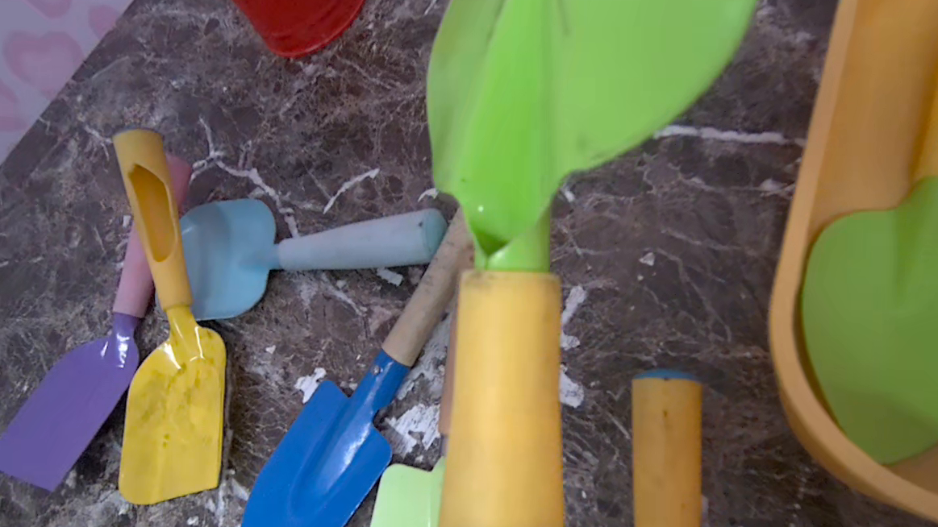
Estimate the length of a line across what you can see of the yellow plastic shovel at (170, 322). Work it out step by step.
Physical size ≈ 17.4 cm
Opposite edges: (169, 173), (173, 497)
Apparent size = √((173 - 169)² + (497 - 173)²) = 324 px
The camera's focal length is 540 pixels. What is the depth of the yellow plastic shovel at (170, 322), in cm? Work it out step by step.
Distance from the camera = focal length × physical size / apparent size = 540 × 17.4 / 324 = 29.0 cm
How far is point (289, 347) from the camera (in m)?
0.307
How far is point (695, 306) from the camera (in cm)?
24.2
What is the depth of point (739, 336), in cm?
23.2
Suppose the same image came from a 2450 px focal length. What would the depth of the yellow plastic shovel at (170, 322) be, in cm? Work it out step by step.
Distance from the camera = focal length × physical size / apparent size = 2450 × 17.4 / 324 = 131.6 cm
